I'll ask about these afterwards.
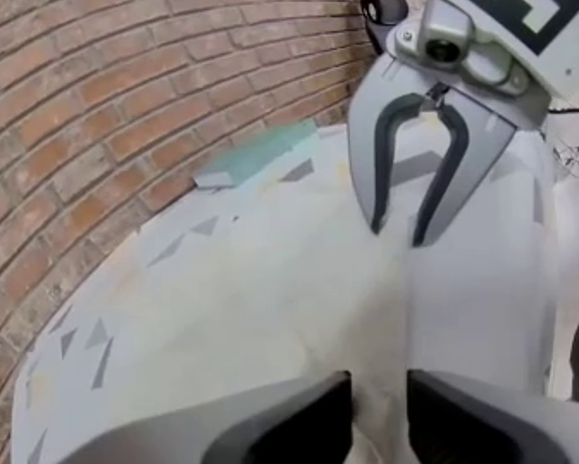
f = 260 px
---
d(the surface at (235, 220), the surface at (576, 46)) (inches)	13.9
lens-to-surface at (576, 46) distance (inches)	2.1
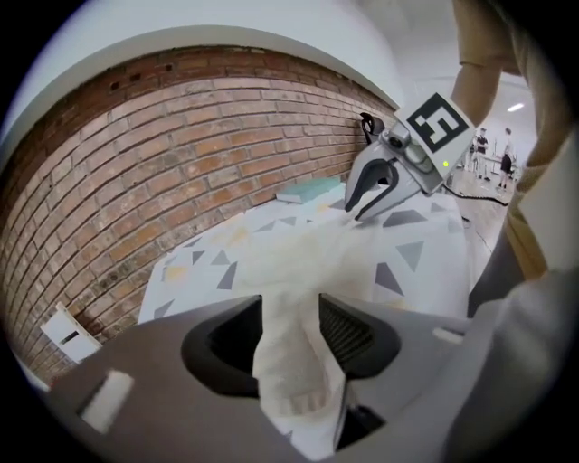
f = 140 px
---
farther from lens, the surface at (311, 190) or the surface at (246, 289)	surface at (311, 190)
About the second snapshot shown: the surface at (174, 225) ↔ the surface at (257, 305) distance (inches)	18.1
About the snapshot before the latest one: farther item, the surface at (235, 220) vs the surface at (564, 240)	surface at (564, 240)
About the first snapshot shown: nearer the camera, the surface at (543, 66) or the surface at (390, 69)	surface at (543, 66)
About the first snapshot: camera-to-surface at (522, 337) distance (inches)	3.3
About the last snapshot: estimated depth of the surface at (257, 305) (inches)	3.5
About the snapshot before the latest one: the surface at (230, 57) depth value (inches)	23.2
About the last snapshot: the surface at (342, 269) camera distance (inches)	7.1
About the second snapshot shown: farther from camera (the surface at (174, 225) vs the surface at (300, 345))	surface at (174, 225)
